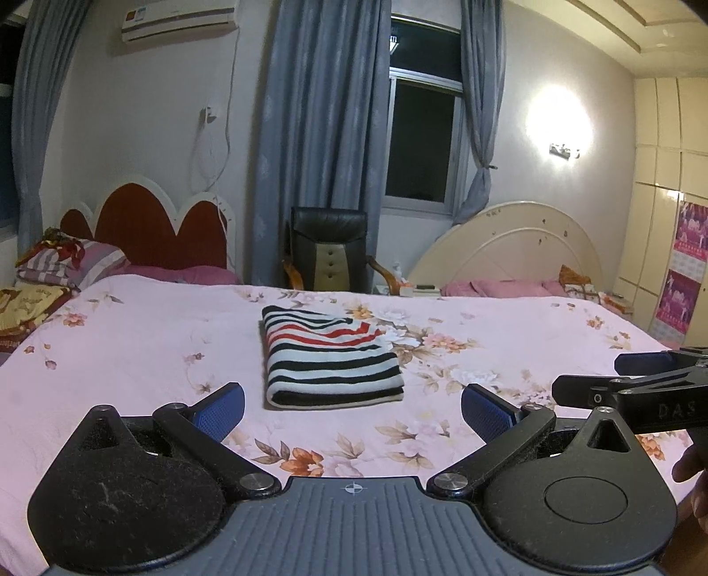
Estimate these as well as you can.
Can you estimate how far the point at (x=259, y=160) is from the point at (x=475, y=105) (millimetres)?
~1439 millimetres
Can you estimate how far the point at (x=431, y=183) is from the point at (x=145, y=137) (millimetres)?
~1947 millimetres
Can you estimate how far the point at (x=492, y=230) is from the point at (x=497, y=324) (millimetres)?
~1588 millimetres
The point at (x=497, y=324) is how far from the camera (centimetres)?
~83.9 centimetres
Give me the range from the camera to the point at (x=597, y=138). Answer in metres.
~2.019 metres
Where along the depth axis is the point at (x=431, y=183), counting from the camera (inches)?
~83.9 inches
